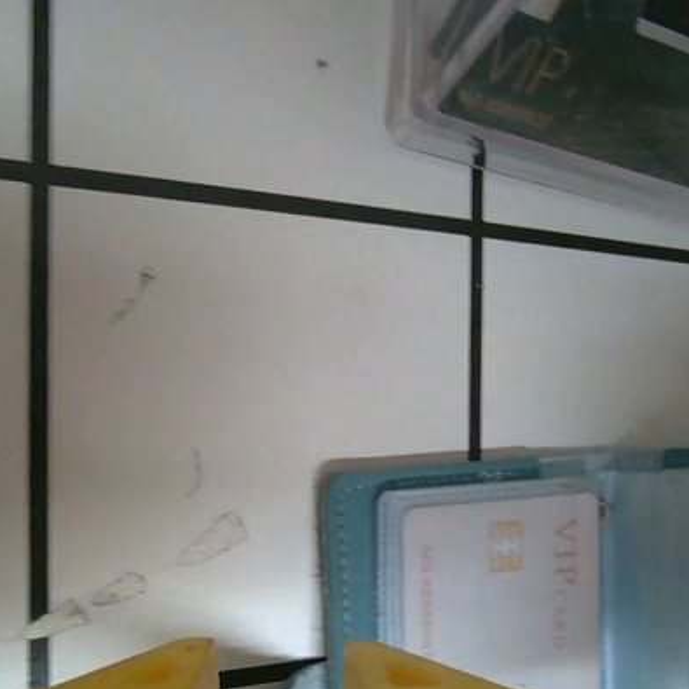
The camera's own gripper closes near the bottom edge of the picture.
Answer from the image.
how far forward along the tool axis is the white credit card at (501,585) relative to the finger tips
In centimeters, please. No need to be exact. ~6 centimeters
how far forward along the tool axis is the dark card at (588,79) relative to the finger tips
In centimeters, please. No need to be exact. ~9 centimeters
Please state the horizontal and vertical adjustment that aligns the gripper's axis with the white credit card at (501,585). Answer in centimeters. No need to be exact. 5 centimeters right / 3 centimeters down
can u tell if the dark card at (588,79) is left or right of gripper right
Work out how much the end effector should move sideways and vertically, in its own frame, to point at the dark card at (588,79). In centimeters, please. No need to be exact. 7 centimeters right / 7 centimeters up
